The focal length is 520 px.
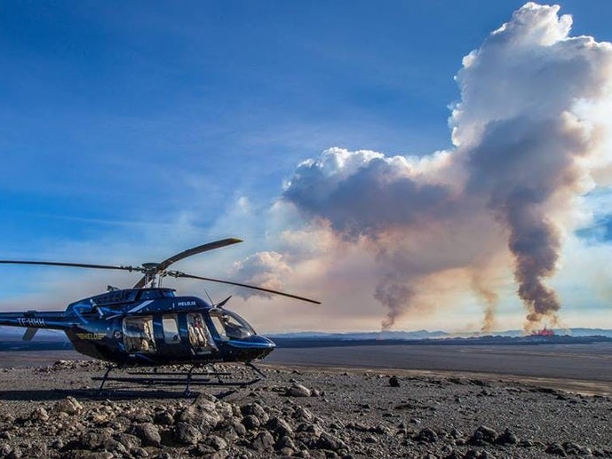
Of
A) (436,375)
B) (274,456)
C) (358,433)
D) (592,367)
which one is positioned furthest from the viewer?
(592,367)

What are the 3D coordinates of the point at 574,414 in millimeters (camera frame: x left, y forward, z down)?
(-8792, 17348, 6084)

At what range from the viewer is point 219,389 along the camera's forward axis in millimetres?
19034

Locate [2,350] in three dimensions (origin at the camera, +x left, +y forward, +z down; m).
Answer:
(44.46, 73.75, 17.73)

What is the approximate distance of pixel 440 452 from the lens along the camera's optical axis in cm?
1073

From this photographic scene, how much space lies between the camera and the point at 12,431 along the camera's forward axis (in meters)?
10.5

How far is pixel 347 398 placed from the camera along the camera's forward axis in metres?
18.1

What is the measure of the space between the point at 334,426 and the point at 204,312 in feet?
24.5

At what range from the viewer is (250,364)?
18709 mm

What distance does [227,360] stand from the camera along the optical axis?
1796 cm

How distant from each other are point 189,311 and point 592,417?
1362 cm

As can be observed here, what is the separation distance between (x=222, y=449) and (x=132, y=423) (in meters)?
2.70

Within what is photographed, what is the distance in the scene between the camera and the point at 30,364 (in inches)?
1693

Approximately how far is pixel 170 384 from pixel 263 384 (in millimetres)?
4289

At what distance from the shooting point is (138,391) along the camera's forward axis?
60.0 ft

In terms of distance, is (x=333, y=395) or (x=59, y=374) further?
(x=59, y=374)

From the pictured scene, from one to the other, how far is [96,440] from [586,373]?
4501 centimetres

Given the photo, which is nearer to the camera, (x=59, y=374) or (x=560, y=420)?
(x=560, y=420)

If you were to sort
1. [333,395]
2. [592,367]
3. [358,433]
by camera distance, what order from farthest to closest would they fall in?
[592,367] > [333,395] > [358,433]

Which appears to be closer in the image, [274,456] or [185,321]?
[274,456]

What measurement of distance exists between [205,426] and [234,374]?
15.3 meters

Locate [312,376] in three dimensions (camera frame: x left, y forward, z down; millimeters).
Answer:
(-302, 26780, 7658)

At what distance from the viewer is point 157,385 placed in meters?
20.4
